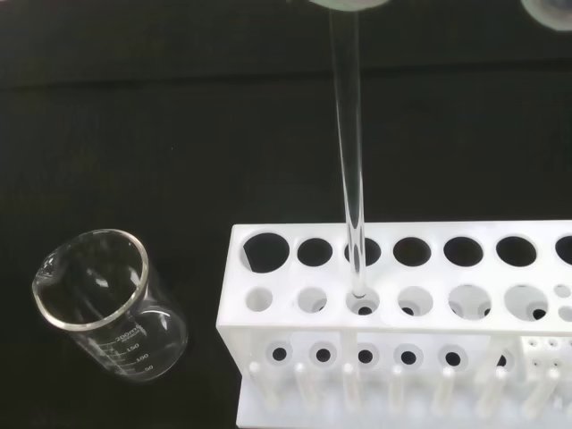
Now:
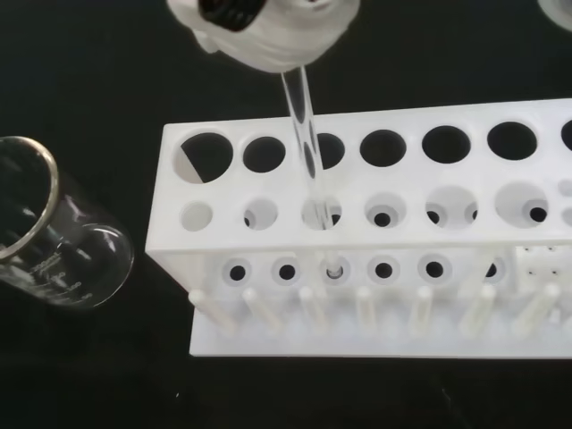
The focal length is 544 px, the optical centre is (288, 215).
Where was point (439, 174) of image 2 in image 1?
[458, 275]
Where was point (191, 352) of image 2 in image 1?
[238, 423]
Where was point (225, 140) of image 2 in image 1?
[282, 239]
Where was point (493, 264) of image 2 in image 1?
[503, 356]
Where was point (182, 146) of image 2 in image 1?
[247, 242]
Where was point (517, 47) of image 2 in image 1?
[518, 174]
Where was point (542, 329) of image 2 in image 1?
[547, 414]
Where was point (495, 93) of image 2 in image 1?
[500, 210]
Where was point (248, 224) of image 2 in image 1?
[300, 308]
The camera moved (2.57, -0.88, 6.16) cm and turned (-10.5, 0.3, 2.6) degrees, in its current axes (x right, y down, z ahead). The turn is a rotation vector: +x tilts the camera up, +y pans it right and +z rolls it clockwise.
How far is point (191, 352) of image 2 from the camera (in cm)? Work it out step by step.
Same point in image 1: (238, 423)
Lens distortion: small
Corrected for the turn = (238, 423) rotated by (10.5, -0.3, -2.6) degrees = (245, 317)
Disparity in x = 245 - 191 = 54 px
Pixels from centre = 245 - 288 = -43 px
Depth = (focal length * move right - pixels from centre * move ahead) / disparity = (544 * 2.57 - (-43) * 6.16) / 54 = (1398.08 - (-264.88)) / 54 = 1662.96 / 54 = 30.8 cm
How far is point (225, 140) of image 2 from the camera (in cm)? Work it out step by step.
Same point in image 1: (282, 239)
Lens distortion: small
Corrected for the turn = (282, 239) rotated by (10.5, -0.3, -2.6) degrees = (278, 139)
Disparity in x = 278 - 225 = 53 px
Pixels from centre = 278 - 288 = -10 px
Depth = (focal length * move right - pixels from centre * move ahead) / disparity = (544 * 2.57 - (-10) * 6.16) / 53 = (1398.08 - (-61.6)) / 53 = 1459.68 / 53 = 27.5 cm
